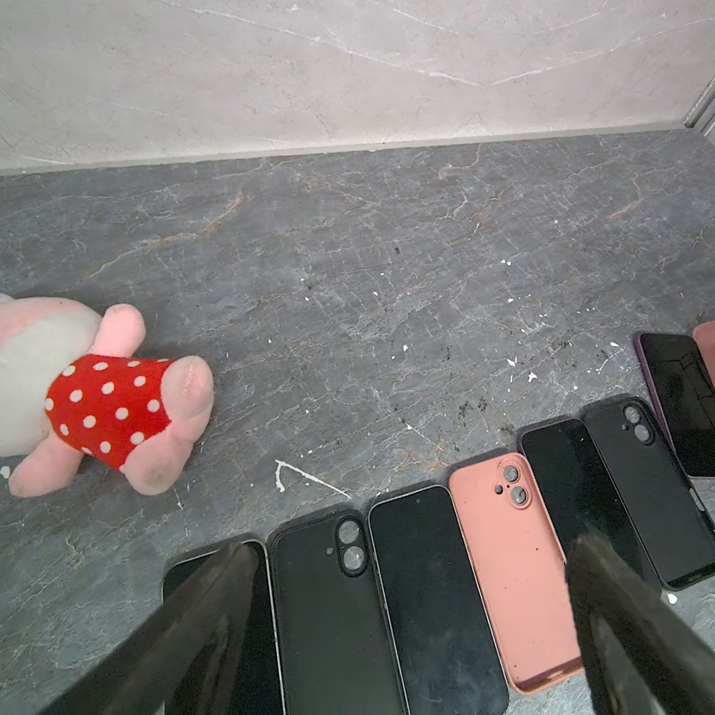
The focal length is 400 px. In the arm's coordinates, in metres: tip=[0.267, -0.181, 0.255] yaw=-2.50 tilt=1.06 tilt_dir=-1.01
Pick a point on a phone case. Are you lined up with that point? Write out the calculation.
Phone case: pixel (338, 664)
Where the gripper would land if it went straight down: (368, 607)
Gap right in the image ≈ -0.019 m
Gap up in the image ≈ -0.031 m
Image right, in the arm's axes = (cos(yaw), sin(yaw)) = (cos(-2.50), sin(-2.50)) = (-0.801, -0.598)
Image up, in the arm's axes = (-sin(yaw), cos(yaw)) = (0.598, -0.801)
Move = gap right × image right + gap up × image up = -0.019 × (-0.801, -0.598) + (-0.031) × (0.598, -0.801) = (-0.003, 0.036) m
New position = tip + move = (0.267, -0.181) + (-0.003, 0.036) = (0.264, -0.145) m
Length of the move = √((-0.003)² + 0.036²) = 0.036 m
Lined up (within 0.02 m)? 0.036 ≥ 0.02, so no
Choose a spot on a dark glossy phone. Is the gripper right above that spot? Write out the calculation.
Dark glossy phone: pixel (438, 616)
Where the gripper would land if it went straight down: (368, 607)
Gap right in the image ≈ 0.051 m
Gap up in the image ≈ -0.006 m
Image right, in the arm's axes = (cos(yaw), sin(yaw)) = (cos(-2.50), sin(-2.50)) = (-0.801, -0.598)
Image up, in the arm's axes = (-sin(yaw), cos(yaw)) = (0.598, -0.801)
Move = gap right × image right + gap up × image up = 0.051 × (-0.801, -0.598) + (-0.006) × (0.598, -0.801) = (-0.044, -0.026) m
New position = tip + move = (0.267, -0.181) + (-0.044, -0.026) = (0.223, -0.207) m
Length of the move = √((-0.044)² + (-0.026)²) = 0.051 m
Lined up (within 0.02 m)? 0.051 ≥ 0.02, so no
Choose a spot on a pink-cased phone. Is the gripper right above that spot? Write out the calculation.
Pink-cased phone: pixel (509, 532)
Where the gripper would land if it went straight down: (368, 607)
Gap right in the image ≈ 0.113 m
Gap up in the image ≈ 0.049 m
Image right, in the arm's axes = (cos(yaw), sin(yaw)) = (cos(-2.50), sin(-2.50)) = (-0.801, -0.598)
Image up, in the arm's axes = (-sin(yaw), cos(yaw)) = (0.598, -0.801)
Move = gap right × image right + gap up × image up = 0.113 × (-0.801, -0.598) + 0.049 × (0.598, -0.801) = (-0.061, -0.107) m
New position = tip + move = (0.267, -0.181) + (-0.061, -0.107) = (0.206, -0.288) m
Length of the move = √((-0.061)² + (-0.107)²) = 0.123 m
Lined up (within 0.02 m)? 0.123 ≥ 0.02, so no
